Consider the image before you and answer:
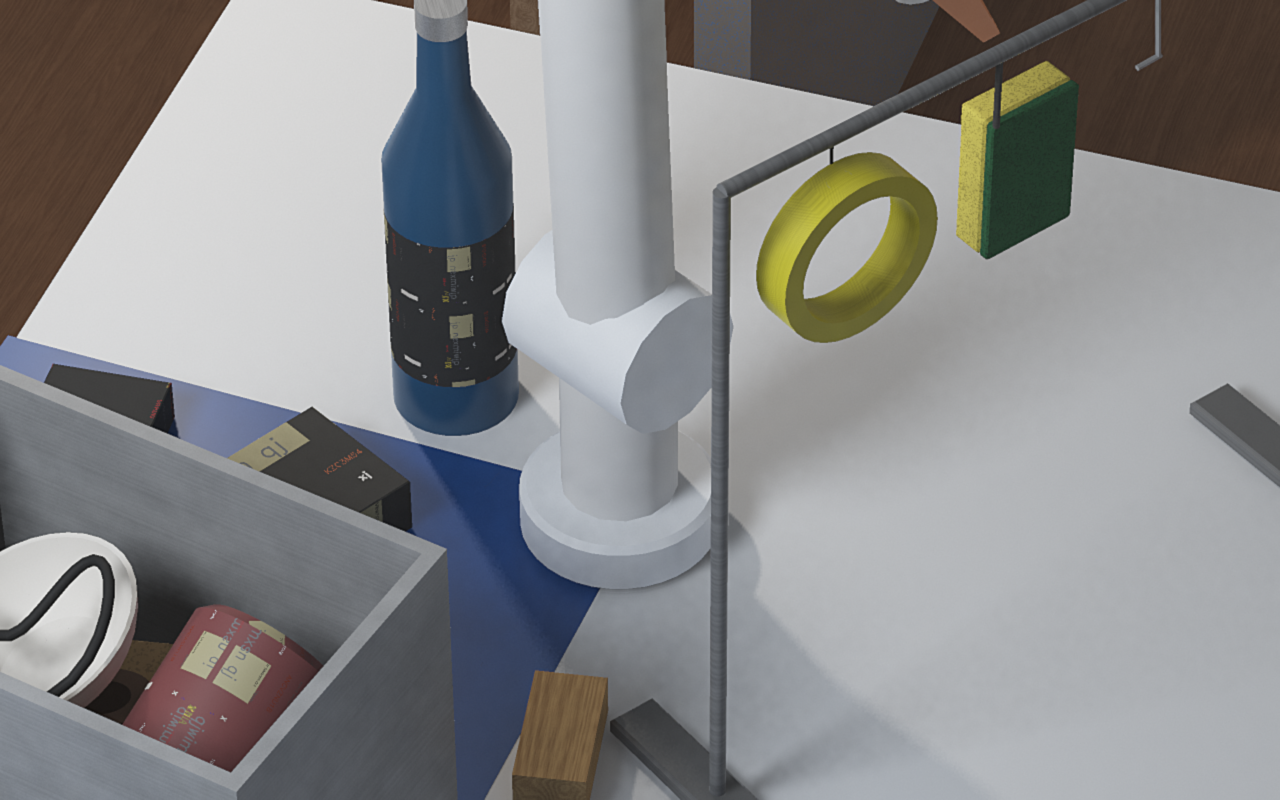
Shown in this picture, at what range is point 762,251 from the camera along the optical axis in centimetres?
263.8

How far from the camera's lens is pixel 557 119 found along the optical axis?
2818 mm

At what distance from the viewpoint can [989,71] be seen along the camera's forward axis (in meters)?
4.820

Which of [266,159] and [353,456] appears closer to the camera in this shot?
[353,456]

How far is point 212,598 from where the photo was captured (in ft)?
9.364

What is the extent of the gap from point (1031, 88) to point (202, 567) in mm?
524

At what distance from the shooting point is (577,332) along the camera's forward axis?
2.918m

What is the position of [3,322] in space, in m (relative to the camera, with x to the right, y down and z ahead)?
(-0.558, -0.068, 4.573)

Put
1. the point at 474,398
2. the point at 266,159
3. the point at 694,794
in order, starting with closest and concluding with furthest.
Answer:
the point at 694,794
the point at 474,398
the point at 266,159

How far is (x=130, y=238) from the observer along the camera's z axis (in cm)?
325.3

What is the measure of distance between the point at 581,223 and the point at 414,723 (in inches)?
11.63

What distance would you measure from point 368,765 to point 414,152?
1.363 ft

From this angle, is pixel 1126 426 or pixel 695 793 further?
pixel 1126 426

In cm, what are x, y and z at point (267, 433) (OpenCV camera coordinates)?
(-21.9, 2.0, 306.5)

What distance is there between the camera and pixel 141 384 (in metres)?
3.110

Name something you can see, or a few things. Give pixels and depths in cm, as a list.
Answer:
- bottle (449, 240): 301.4 cm

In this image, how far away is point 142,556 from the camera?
9.397 ft

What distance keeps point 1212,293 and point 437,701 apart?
0.661 m
